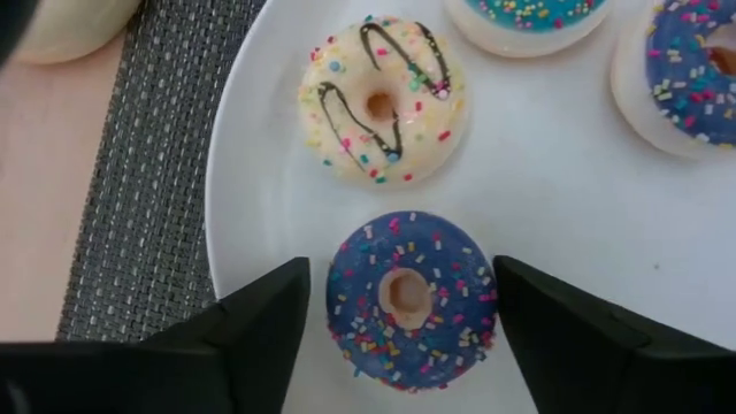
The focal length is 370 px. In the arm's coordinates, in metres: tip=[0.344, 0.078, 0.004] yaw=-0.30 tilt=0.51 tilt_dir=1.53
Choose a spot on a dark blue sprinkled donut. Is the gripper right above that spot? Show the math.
Dark blue sprinkled donut: pixel (411, 296)
Where the gripper would land: (405, 275)
Offset right in the picture ≈ 0.002 m
Offset up in the picture ≈ -0.004 m
Picture right, in the arm's axes = (cos(yaw), sin(yaw)) = (cos(-0.30), sin(-0.30)) = (0.955, -0.296)
Picture up, in the arm's axes = (-sin(yaw), cos(yaw)) = (0.296, 0.955)
Move = offset right · picture right + offset up · picture up = 0.002 · (0.955, -0.296) + (-0.004) · (0.296, 0.955) = (0.001, -0.004) m
Goal = tip + move = (0.344, 0.078) + (0.001, -0.004) = (0.345, 0.074) m
Length of the move = √(0.001² + (-0.004)²) = 0.004 m
Lined up (within 0.02 m)? 0.004 < 0.02, so yes
